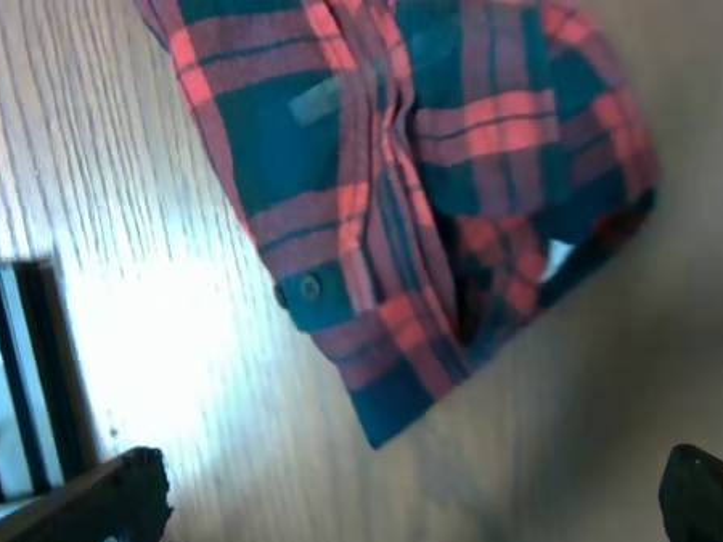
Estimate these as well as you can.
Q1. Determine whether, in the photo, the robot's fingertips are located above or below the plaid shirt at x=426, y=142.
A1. below

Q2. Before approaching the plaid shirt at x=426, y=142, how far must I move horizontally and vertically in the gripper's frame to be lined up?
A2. right 1.0 cm, up 3.2 cm

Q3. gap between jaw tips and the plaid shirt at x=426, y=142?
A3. ~15.6 cm

